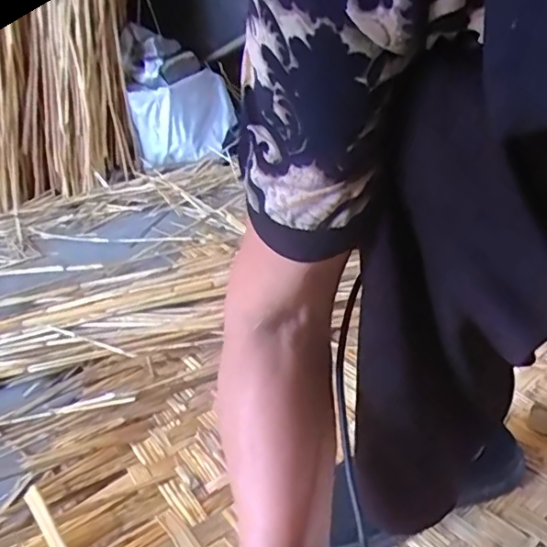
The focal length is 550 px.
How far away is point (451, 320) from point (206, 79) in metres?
1.302

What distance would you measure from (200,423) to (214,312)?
0.667 ft

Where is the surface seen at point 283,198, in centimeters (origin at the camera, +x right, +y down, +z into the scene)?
(0.5, -3.6, 26.7)

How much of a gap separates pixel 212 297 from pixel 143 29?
88.0cm

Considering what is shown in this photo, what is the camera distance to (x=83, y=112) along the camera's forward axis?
132.6 centimetres

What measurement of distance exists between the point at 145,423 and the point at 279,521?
0.394m

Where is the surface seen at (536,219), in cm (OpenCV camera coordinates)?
(11.4, -2.3, 23.9)

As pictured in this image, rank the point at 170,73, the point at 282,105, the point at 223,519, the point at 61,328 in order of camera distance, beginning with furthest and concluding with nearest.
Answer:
1. the point at 170,73
2. the point at 61,328
3. the point at 223,519
4. the point at 282,105

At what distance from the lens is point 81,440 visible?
2.101 ft

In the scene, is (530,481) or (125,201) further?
(125,201)

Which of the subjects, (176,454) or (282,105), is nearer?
(282,105)

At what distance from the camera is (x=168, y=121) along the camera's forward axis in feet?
4.633

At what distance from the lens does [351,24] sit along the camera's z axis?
0.659 feet

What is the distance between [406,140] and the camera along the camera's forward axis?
24.4 cm

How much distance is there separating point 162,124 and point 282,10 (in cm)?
126.1

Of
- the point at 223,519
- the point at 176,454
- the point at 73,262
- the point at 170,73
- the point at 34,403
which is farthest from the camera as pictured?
the point at 170,73

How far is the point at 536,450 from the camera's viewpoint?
1.951 feet

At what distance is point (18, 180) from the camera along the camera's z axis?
132.8cm

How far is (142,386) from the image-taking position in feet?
2.438

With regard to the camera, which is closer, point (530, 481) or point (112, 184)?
point (530, 481)

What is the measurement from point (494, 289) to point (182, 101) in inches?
51.22

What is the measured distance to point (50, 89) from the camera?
124.9 centimetres

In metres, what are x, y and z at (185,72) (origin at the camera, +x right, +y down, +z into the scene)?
(-0.226, -0.520, 1.424)
